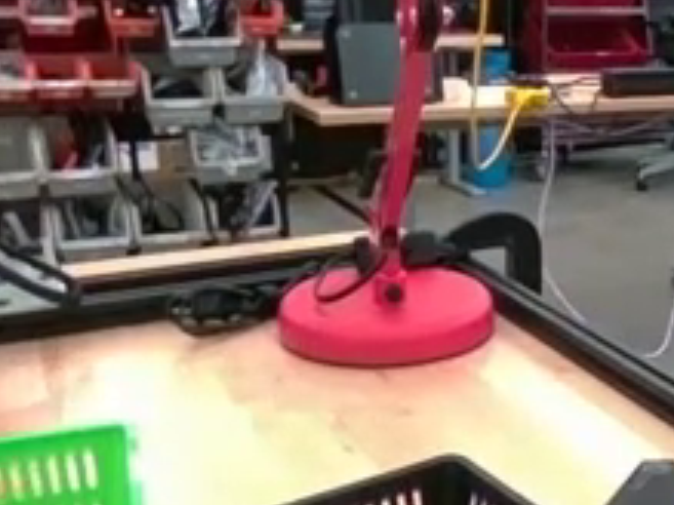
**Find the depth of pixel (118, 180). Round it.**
~2.4 metres

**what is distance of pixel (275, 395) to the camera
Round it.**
~0.6 metres

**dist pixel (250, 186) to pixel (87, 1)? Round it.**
~0.5 metres

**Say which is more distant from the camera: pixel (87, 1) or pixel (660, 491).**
Pixel (87, 1)

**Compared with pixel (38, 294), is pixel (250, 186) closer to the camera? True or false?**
False

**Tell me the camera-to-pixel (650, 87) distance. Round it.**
~2.8 metres

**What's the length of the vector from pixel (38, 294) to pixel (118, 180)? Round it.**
~1.7 metres

